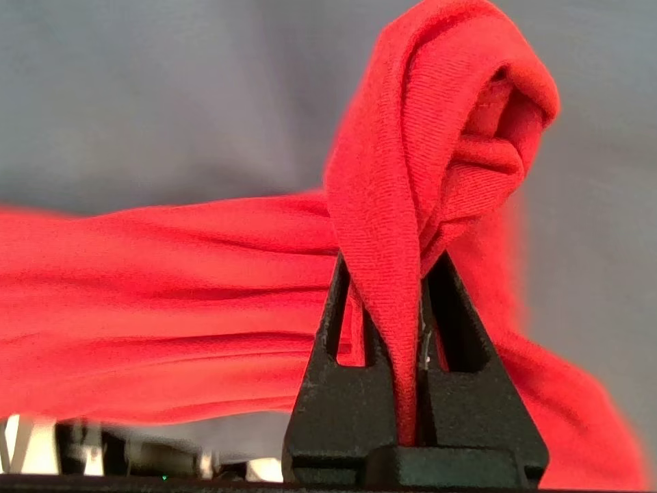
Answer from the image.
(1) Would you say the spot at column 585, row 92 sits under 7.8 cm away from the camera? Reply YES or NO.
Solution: NO.
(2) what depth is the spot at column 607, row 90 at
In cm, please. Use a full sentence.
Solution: In camera coordinates, the spot at column 607, row 90 has a depth of 19.1 cm.
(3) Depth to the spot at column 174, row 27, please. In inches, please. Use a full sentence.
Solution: The spot at column 174, row 27 has a depth from the camera of 8.7 in.
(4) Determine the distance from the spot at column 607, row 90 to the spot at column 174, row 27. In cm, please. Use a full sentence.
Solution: The spot at column 174, row 27 lies at a distance from the spot at column 607, row 90 of about 20.8 cm.
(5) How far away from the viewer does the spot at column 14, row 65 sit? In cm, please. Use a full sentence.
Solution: The range from the camera to the spot at column 14, row 65 is 24.3 cm.
